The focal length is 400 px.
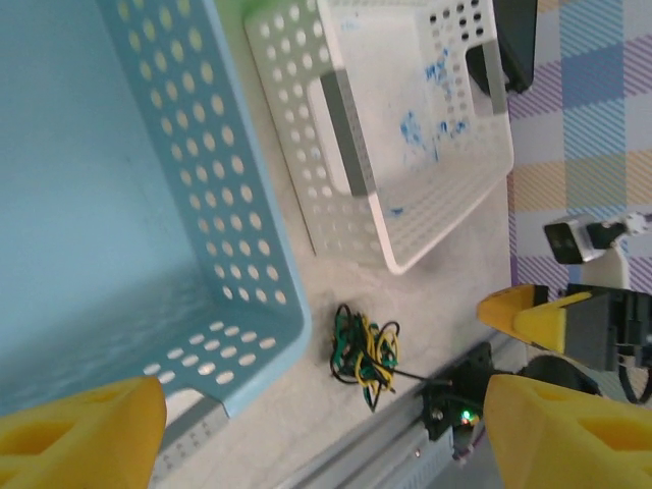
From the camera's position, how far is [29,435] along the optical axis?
0.07 m

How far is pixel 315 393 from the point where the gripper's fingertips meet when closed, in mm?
265

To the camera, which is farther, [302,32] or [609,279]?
[609,279]

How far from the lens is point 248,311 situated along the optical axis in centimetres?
24.2

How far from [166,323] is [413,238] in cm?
20.0

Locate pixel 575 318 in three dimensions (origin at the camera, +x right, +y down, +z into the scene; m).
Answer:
(0.191, 0.055, 0.298)

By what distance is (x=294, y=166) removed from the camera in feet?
1.01

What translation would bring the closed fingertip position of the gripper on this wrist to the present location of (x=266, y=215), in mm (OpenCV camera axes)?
(-28, -50, 108)

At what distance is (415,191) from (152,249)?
306 mm

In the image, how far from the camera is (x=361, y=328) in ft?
1.14

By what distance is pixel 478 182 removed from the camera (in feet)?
1.43

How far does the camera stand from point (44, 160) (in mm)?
196

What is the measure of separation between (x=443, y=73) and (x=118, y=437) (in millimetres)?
499

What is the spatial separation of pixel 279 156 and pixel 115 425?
0.26 m

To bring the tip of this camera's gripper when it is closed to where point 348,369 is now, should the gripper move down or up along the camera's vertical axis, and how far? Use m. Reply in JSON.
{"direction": "down", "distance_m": 0.068}

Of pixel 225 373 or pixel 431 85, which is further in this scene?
pixel 431 85

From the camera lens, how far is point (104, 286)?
21.6cm

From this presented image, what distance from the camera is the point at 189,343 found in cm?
23.0

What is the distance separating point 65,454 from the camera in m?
0.06

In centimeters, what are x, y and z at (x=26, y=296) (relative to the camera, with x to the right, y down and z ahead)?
(-14.1, 2.5, 19.1)

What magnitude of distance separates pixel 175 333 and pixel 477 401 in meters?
0.41

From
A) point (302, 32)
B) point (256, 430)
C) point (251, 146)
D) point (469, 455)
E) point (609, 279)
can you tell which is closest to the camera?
point (251, 146)

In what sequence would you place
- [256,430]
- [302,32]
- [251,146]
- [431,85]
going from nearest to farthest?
[251,146] < [302,32] < [256,430] < [431,85]

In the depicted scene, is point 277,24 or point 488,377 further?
point 488,377

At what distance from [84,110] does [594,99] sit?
0.77 metres

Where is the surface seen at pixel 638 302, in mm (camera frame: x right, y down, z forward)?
(246, 43, 306)

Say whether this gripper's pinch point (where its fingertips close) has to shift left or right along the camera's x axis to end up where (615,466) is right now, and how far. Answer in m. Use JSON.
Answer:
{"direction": "right", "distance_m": 0.041}
